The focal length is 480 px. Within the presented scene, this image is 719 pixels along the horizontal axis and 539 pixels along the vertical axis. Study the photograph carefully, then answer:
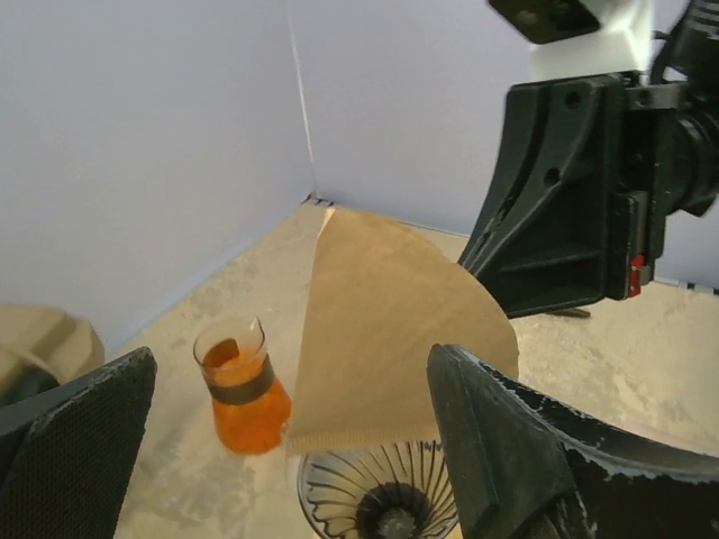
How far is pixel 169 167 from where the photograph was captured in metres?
0.69

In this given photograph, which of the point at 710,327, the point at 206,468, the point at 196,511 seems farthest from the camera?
the point at 710,327

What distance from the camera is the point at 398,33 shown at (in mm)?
744

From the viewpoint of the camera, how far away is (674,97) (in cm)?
20.1

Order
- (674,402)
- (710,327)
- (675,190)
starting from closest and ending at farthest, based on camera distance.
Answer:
1. (675,190)
2. (674,402)
3. (710,327)

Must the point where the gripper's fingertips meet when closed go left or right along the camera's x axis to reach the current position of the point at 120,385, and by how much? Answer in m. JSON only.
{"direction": "left", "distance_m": 0.041}

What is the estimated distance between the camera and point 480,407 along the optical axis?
0.355 ft

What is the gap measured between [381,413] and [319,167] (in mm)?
830

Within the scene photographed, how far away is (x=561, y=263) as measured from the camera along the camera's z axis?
232mm

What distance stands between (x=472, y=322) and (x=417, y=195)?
712mm

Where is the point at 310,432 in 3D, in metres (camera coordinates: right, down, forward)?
(-0.022, 0.071, 0.207)

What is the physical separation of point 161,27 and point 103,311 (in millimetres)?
396

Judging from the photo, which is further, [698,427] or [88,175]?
[88,175]

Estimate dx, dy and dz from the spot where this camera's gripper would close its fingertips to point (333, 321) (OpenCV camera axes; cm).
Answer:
(0.8, -0.5, 4.5)

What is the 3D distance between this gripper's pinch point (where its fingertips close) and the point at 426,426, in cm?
8.2

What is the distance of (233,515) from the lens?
1.500 feet

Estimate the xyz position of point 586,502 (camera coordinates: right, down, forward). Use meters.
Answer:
(0.031, 0.032, 0.068)

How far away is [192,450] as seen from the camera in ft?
1.70

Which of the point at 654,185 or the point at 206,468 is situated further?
the point at 206,468

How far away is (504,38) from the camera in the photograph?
26.39 inches

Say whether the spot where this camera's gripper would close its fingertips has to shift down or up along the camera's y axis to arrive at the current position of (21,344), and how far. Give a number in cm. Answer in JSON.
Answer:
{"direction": "down", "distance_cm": 3.4}

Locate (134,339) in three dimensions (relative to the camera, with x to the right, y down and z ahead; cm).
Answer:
(-32.7, 10.2, 67.5)

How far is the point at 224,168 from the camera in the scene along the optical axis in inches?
30.79

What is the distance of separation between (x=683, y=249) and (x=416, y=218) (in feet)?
1.36

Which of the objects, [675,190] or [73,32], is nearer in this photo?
[675,190]

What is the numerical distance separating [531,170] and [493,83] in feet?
1.77

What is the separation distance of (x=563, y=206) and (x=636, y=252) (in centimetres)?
3.8
